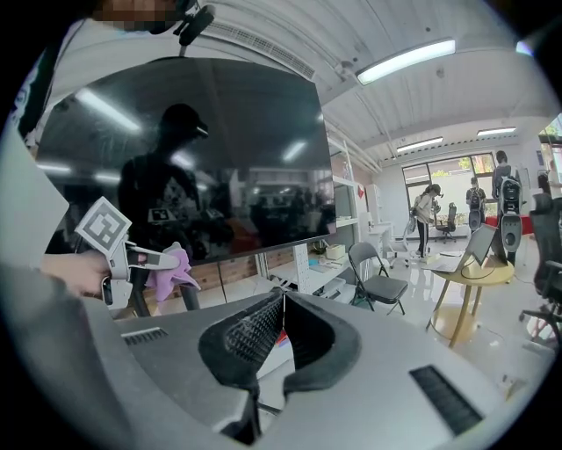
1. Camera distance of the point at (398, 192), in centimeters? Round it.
388 cm
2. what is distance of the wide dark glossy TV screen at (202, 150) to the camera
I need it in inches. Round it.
11 in
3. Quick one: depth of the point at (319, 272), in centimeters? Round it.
113 cm
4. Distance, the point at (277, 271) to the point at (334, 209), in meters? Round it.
1.04 m
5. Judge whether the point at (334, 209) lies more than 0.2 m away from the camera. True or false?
true
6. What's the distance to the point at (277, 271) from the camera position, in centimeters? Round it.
134 cm
